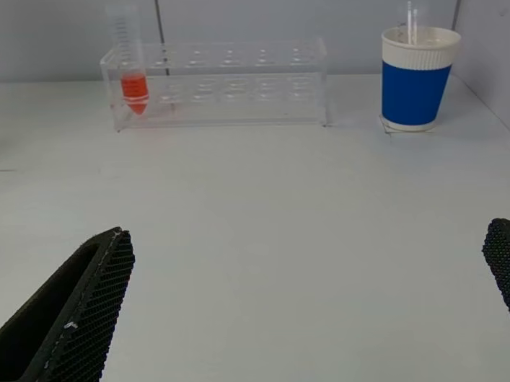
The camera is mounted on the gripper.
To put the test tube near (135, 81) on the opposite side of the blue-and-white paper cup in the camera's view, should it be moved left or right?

Right.

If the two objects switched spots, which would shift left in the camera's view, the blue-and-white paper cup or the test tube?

The blue-and-white paper cup.

